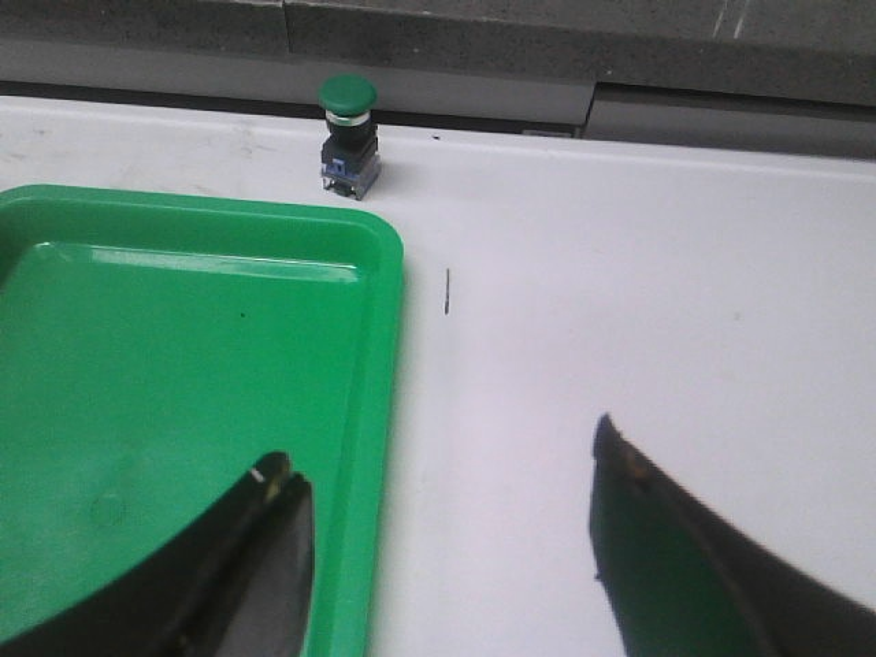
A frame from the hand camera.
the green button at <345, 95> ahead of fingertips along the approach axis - 35 cm
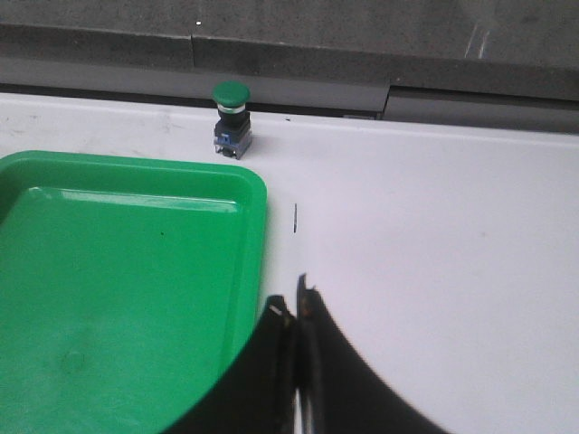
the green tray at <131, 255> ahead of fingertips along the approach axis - 25 cm
